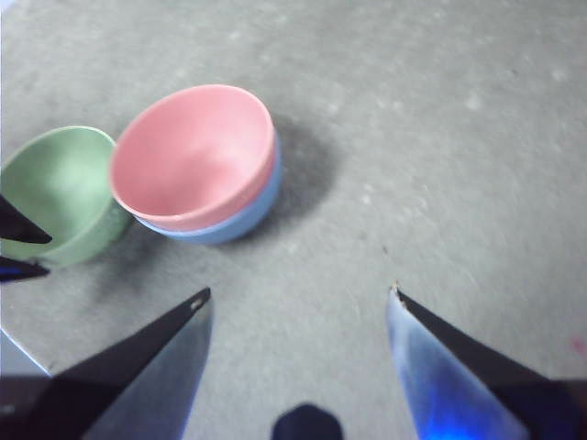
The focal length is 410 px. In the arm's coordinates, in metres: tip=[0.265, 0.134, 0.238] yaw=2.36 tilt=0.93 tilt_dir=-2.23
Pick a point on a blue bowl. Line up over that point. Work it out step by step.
Blue bowl: at (237, 225)
Going straight down, the gripper lands at: (344, 399)
Gap right in the picture ≈ -0.074 m
Gap up in the picture ≈ 0.118 m
Picture right, in the arm's axes = (cos(yaw), sin(yaw)) = (cos(2.36), sin(2.36)) = (-0.710, 0.704)
Picture up, in the arm's axes = (-sin(yaw), cos(yaw)) = (-0.704, -0.710)
Move = gap right × picture right + gap up × picture up = -0.074 × (-0.710, 0.704) + 0.118 × (-0.704, -0.710) = (-0.031, -0.136) m
Goal = tip + move = (0.265, 0.134) + (-0.031, -0.136) = (0.234, -0.002) m
Distance to move = √((-0.031)² + (-0.136)²) = 0.139 m
Lined up to begin with (within 0.02 m)? 0.139 ≥ 0.02, so no
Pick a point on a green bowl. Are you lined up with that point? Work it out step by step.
Green bowl: at (53, 179)
Going straight down, the gripper lands at: (344, 399)
Gap right in the picture ≈ -0.303 m
Gap up in the picture ≈ 0.223 m
Picture right, in the arm's axes = (cos(yaw), sin(yaw)) = (cos(2.36), sin(2.36)) = (-0.710, 0.704)
Picture up, in the arm's axes = (-sin(yaw), cos(yaw)) = (-0.704, -0.710)
Move = gap right × picture right + gap up × picture up = -0.303 × (-0.710, 0.704) + 0.223 × (-0.704, -0.710) = (0.058, -0.372) m
Goal = tip + move = (0.265, 0.134) + (0.058, -0.372) = (0.323, -0.238) m
Distance to move = √(0.058² + (-0.372)²) = 0.376 m
Lined up (within 0.02 m)? 0.376 ≥ 0.02, so no
